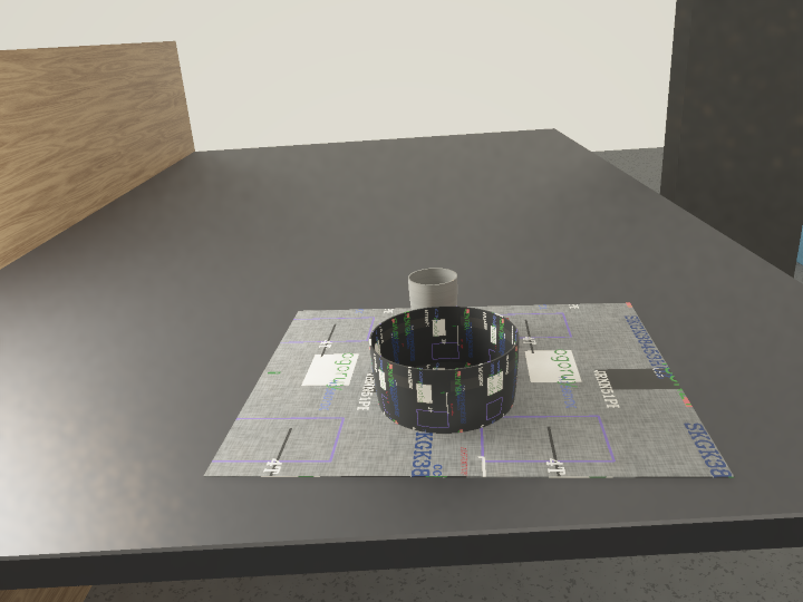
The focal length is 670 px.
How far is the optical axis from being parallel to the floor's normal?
roughly 68 degrees

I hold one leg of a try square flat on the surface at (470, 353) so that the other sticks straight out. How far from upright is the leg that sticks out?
roughly 84 degrees

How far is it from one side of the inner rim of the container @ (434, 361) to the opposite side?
roughly 12.6 cm

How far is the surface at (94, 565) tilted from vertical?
roughly 0 degrees

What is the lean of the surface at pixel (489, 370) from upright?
roughly 0 degrees

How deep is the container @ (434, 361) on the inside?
roughly 5.7 cm

